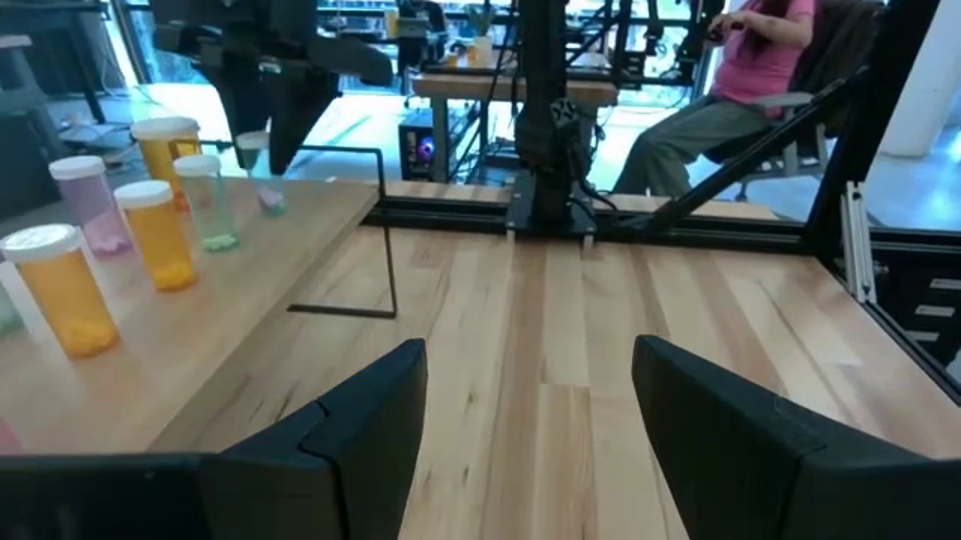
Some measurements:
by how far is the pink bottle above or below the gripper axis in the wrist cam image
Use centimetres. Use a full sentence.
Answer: From the hand camera's perspective, the pink bottle is offset from the gripper centerline by 1.4 cm up.
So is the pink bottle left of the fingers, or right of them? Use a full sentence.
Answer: The side of the gripper that the pink bottle is on is the left.
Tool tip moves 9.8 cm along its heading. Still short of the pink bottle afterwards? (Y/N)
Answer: Y
